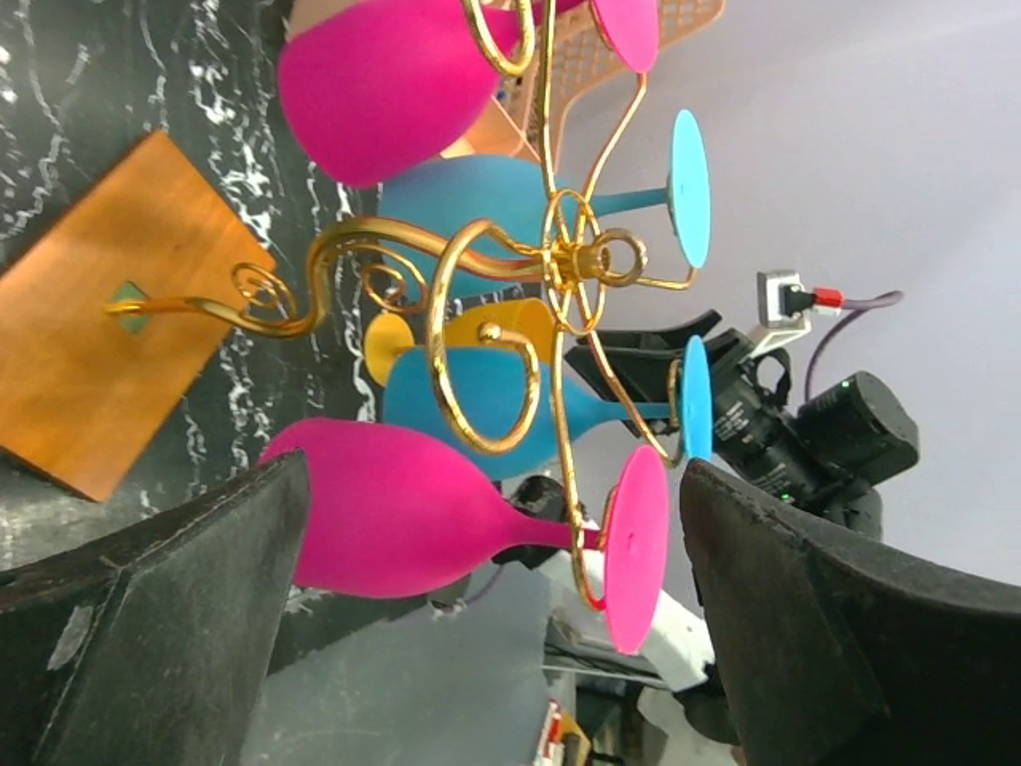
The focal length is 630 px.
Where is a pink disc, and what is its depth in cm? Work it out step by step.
Pixel: (640, 511)
Endpoints: (630, 653), (643, 446)
Span in the image = sqrt((643 - 630)^2 + (653 - 446)^2) = 207 px
Real span: about 7.3 cm
Depth = focal length * real span / span in the image = 630 * 7.3 / 207 = 22.2 cm
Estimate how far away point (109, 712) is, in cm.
7.4
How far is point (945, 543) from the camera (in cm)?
69.8
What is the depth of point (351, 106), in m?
0.29
